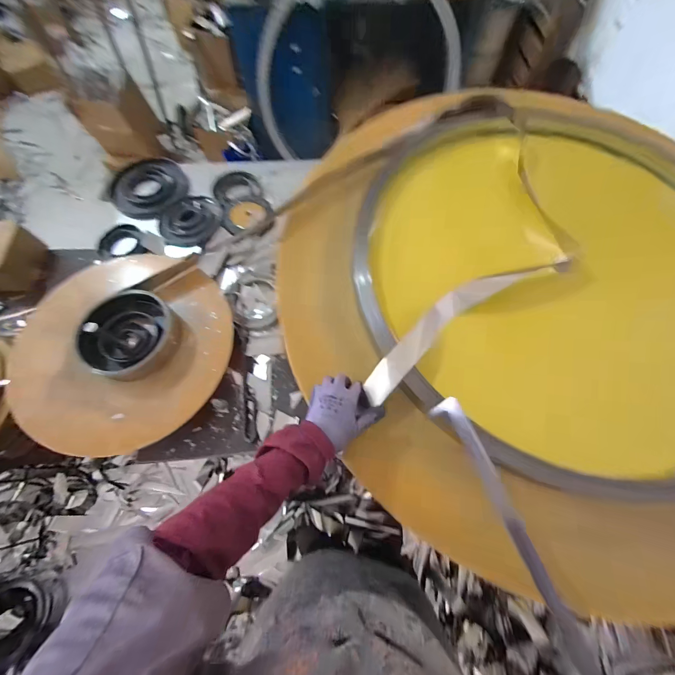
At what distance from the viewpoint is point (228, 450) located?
0.552m

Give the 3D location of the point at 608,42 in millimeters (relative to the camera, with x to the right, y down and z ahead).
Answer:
(1100, -1195, 1215)

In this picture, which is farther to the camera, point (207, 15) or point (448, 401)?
point (207, 15)

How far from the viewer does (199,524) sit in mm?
315

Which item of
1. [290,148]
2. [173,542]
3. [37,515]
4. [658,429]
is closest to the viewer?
[173,542]

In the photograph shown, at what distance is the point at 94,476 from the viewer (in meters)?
1.167

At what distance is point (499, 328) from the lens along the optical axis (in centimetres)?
97.8

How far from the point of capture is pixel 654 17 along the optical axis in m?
1.064

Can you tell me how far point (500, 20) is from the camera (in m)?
1.336

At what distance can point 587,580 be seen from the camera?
67.8 centimetres

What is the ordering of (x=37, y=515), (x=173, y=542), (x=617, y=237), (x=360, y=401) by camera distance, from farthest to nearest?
(x=37, y=515) > (x=617, y=237) > (x=360, y=401) > (x=173, y=542)

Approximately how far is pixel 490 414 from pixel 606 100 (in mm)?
1458

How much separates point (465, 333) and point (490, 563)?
0.737m

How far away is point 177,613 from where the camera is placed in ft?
0.682

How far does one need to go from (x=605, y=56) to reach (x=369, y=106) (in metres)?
1.140

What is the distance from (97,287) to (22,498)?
1.212 m

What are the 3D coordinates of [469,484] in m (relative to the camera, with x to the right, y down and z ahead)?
(0.217, 0.240, 0.491)

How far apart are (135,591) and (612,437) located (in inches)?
36.30

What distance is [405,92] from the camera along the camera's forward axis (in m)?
1.838

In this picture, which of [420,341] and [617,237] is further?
[617,237]

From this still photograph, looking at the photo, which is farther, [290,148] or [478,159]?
[290,148]

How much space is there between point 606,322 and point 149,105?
2196 mm

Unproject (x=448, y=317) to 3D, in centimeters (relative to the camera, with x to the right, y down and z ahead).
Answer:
(21.8, -3.9, 58.7)
